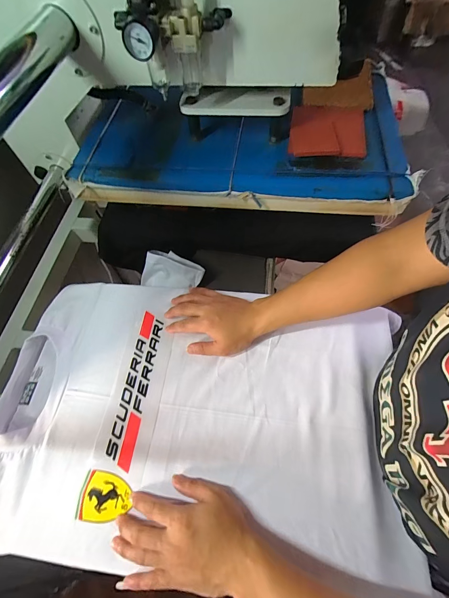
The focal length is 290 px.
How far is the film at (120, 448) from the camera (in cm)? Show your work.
Edges: (145, 310), (103, 523)
Real span ≈ 34.4 cm
Span in the image = sqrt((145 - 103)^2 + (523 - 310)^2) = 217 px
Depth = focal length * real span / span in the image = 290 * 34.4 / 217 = 46.0 cm
